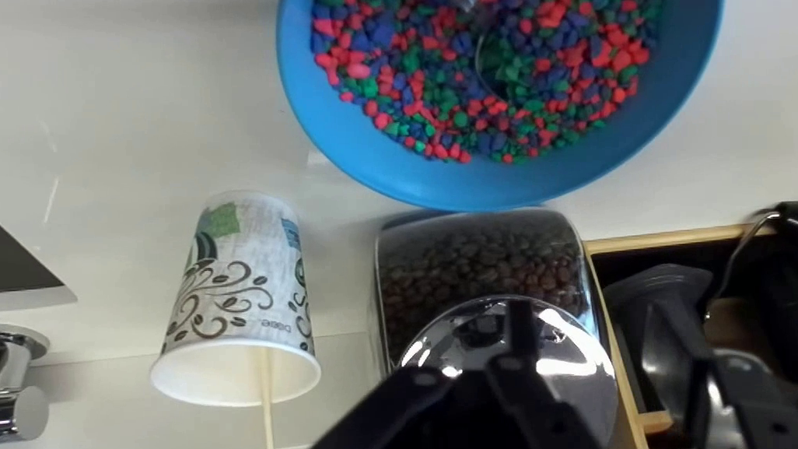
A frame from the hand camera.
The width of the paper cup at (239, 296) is 7.7 cm.
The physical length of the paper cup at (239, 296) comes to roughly 13.2 cm.
